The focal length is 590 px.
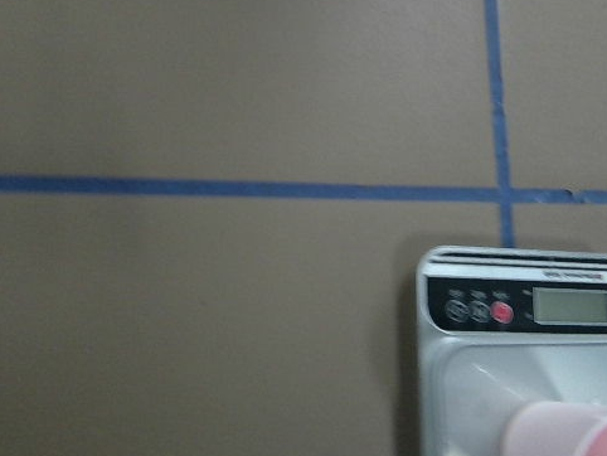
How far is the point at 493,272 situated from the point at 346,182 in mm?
111

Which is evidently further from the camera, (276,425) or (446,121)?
(446,121)

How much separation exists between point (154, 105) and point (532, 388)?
295 mm

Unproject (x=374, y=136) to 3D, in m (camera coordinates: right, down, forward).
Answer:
(0.047, -0.061, 0.387)

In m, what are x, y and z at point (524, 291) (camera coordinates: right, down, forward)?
(0.142, 0.041, 0.369)

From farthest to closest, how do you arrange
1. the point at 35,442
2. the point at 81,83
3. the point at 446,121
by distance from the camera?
the point at 446,121 → the point at 81,83 → the point at 35,442

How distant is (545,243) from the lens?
1.300 ft

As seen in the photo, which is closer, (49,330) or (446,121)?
(49,330)

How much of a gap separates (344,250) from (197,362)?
11.3 cm

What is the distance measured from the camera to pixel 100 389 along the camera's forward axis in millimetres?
344

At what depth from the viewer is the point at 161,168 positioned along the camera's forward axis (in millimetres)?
364

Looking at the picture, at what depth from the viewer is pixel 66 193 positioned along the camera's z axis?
355 millimetres

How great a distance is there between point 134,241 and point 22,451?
5.15 inches

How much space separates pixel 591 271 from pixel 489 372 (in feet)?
0.321

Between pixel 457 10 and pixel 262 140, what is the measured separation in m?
0.170

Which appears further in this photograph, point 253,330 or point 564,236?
point 564,236

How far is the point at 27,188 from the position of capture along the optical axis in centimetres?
35.2

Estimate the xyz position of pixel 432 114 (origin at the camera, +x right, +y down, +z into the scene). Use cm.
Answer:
(8.8, -7.8, 39.5)

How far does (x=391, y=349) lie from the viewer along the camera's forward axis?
371mm

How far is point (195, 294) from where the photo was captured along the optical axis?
0.359 m

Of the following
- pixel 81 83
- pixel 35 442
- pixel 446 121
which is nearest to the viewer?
pixel 35 442

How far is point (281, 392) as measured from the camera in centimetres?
35.9

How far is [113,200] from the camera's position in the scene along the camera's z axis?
0.358 m
